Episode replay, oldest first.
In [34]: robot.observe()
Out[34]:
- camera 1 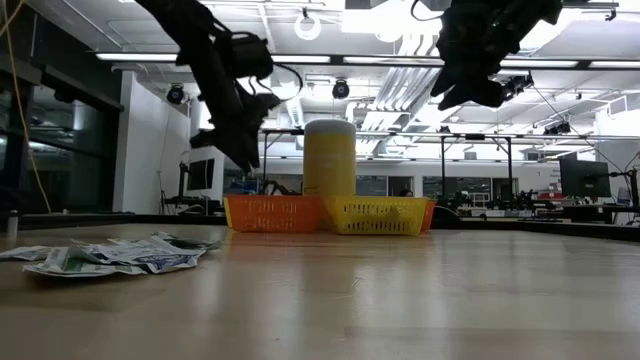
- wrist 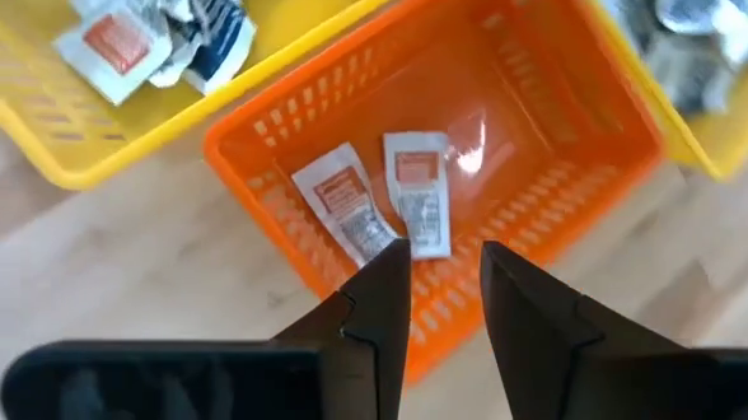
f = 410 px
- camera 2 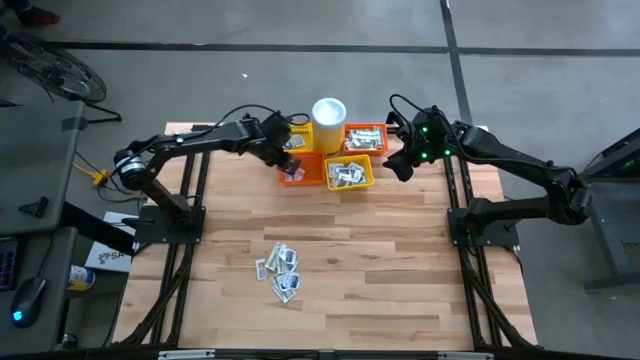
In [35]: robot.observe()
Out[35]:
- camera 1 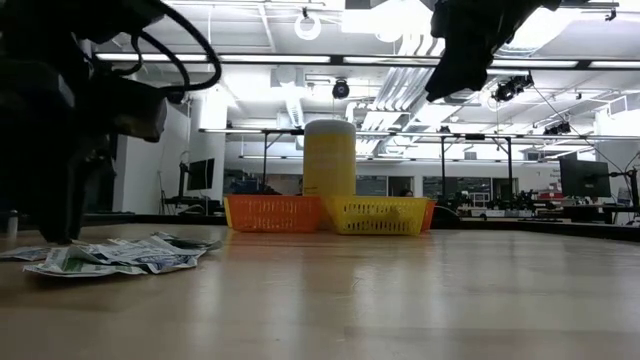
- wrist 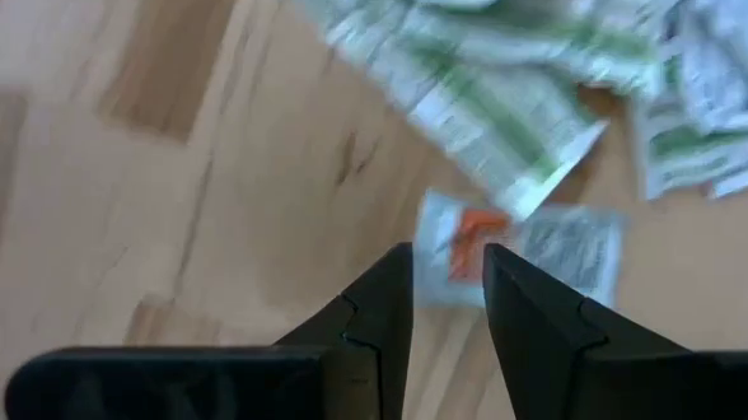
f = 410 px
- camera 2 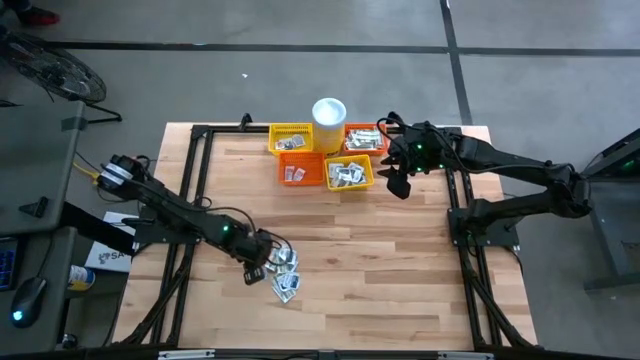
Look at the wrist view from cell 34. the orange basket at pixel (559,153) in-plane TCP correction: right by 70mm and up by 1mm
